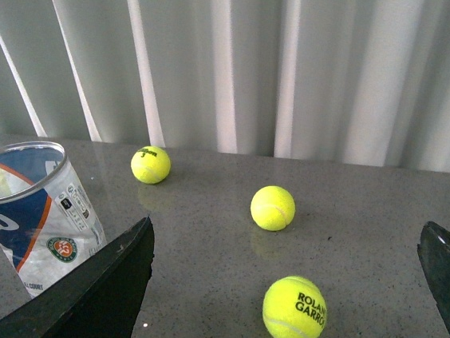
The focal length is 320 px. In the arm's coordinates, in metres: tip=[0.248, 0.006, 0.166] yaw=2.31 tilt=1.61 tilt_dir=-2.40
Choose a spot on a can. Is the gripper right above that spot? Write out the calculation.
Can: at (52, 231)
Spot straight below the gripper: below the picture
Offset right in the picture ≈ -0.186 m
Offset up in the picture ≈ 0.132 m
Picture right, in the arm's axes = (cos(yaw), sin(yaw)) = (cos(2.31), sin(2.31)) = (-0.674, 0.739)
Picture up, in the arm's axes = (-sin(yaw), cos(yaw)) = (-0.739, -0.674)
Move = offset right × picture right + offset up × picture up = -0.186 × (-0.674, 0.739) + 0.132 × (-0.739, -0.674) = (0.028, -0.226) m
New position = tip + move = (0.248, 0.006) + (0.028, -0.226) = (0.276, -0.220) m
Distance to move = √(0.028² + (-0.226)²) = 0.228 m
Lined up (within 0.02 m)? 0.228 ≥ 0.02, so no
